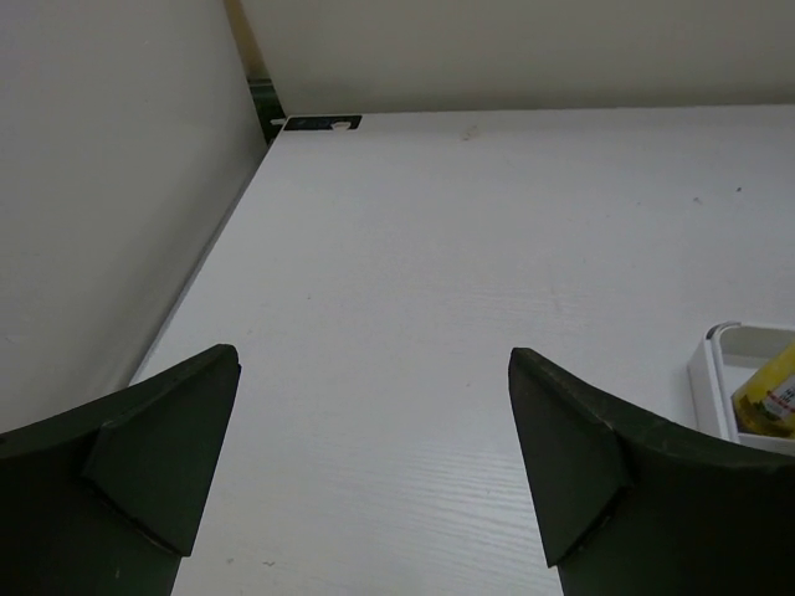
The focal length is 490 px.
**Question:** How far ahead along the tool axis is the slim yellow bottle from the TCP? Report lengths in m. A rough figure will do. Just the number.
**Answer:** 0.07

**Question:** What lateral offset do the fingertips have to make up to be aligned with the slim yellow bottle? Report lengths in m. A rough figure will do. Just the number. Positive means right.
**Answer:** 0.24

